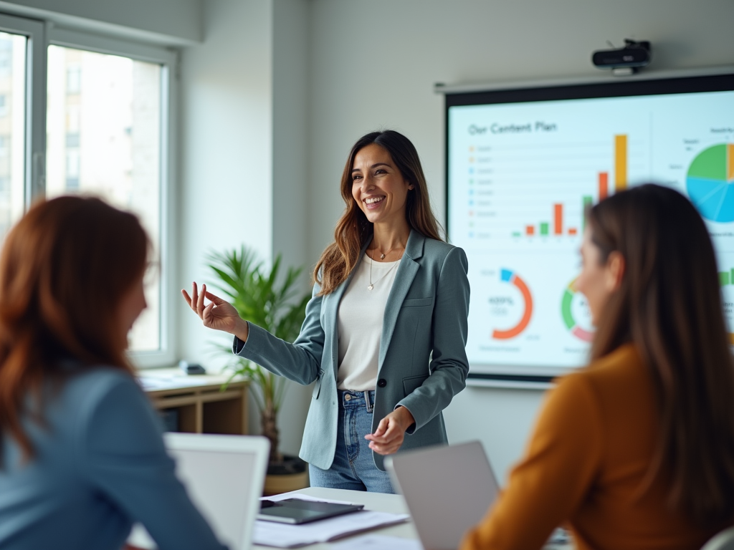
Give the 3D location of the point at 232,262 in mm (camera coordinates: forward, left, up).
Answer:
(4250, 698, 65)

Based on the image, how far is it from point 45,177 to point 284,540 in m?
3.07

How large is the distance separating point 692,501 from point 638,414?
0.47ft

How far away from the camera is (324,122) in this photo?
484 centimetres

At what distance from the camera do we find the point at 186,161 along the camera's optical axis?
4.88 metres

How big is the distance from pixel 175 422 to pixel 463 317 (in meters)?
2.35

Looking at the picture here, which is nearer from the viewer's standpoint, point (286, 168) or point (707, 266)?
point (707, 266)

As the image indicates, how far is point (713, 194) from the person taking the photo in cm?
388

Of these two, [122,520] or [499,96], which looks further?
[499,96]

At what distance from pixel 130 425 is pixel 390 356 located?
1.35 meters

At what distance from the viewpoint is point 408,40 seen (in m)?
4.56

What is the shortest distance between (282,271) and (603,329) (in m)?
3.49

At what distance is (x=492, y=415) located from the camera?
4.33 m

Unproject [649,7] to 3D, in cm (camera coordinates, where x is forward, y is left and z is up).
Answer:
(399, -138, 131)

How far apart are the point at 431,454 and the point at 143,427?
2.09 ft

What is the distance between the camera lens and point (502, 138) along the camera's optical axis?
4.29m

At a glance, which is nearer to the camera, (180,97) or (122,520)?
(122,520)

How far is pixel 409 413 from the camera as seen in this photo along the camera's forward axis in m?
2.20

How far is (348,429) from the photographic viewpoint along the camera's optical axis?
2.35 m

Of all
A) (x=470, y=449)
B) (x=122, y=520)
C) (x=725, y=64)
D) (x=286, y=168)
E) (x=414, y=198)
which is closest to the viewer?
(x=122, y=520)

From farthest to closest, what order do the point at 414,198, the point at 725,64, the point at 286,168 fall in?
the point at 286,168, the point at 725,64, the point at 414,198

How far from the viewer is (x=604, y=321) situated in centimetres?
125

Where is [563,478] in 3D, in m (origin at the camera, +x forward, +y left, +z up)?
(1.14, -0.27, -0.28)
